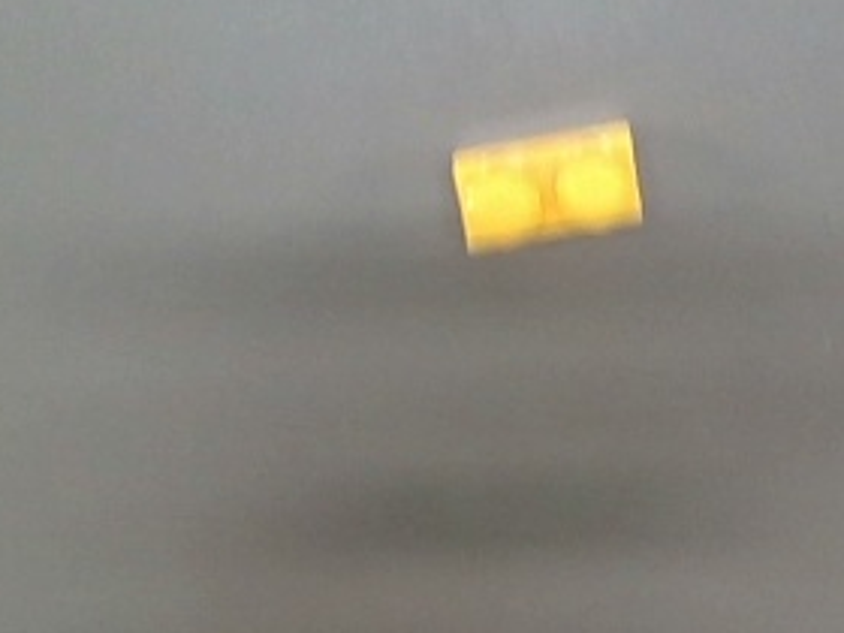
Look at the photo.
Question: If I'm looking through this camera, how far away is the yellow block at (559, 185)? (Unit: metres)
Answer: Its depth is about 0.422 metres.

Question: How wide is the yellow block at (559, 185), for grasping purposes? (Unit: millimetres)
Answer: About 36 millimetres across.

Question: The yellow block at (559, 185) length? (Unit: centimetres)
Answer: Probably 6.4 centimetres.

